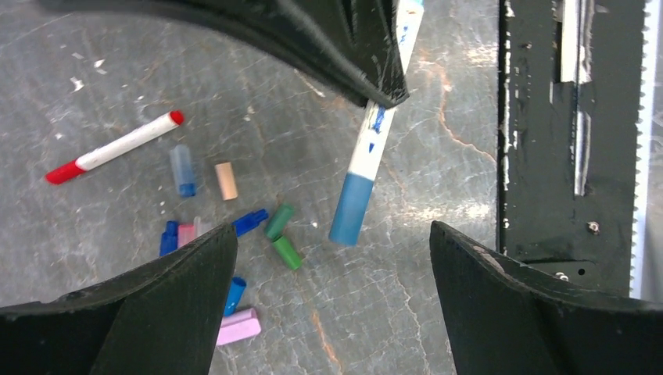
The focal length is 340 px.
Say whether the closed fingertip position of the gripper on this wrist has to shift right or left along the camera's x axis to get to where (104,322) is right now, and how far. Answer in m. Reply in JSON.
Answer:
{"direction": "left", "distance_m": 0.043}

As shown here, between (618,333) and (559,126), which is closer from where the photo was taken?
(618,333)

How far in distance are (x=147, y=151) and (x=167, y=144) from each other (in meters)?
0.018

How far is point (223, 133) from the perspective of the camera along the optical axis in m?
0.283

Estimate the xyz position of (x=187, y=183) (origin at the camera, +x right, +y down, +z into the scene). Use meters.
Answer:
(-0.124, -0.004, 0.280)

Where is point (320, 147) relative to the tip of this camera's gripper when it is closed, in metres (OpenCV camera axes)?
(-0.012, -0.053, 0.137)

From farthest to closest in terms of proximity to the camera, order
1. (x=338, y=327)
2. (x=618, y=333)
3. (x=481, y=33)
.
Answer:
(x=338, y=327), (x=481, y=33), (x=618, y=333)

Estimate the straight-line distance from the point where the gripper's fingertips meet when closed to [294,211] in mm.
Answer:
147

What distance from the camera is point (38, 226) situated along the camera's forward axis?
288 millimetres

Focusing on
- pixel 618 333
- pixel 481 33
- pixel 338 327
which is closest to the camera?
pixel 618 333

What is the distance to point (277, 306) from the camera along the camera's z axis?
0.990 feet

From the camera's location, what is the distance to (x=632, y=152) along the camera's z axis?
28.9 centimetres

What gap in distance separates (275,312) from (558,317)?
0.272m

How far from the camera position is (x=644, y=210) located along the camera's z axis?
29.5 centimetres

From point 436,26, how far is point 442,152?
0.104 meters

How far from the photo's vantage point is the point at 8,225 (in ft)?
0.943

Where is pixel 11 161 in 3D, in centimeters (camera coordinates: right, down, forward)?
(-27.3, -2.3, 28.1)

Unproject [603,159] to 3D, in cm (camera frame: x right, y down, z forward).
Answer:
(23.1, -2.5, 28.9)

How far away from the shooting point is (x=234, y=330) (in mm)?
286

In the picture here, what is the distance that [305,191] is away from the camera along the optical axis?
0.952ft

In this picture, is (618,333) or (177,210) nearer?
(618,333)

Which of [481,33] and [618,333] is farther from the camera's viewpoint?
[481,33]

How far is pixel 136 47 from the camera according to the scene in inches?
10.74

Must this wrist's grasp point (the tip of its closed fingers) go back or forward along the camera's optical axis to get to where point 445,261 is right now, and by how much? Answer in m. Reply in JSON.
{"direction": "back", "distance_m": 0.022}

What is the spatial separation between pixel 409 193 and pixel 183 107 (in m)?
0.203

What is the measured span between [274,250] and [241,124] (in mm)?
111

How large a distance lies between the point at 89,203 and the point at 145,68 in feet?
0.409
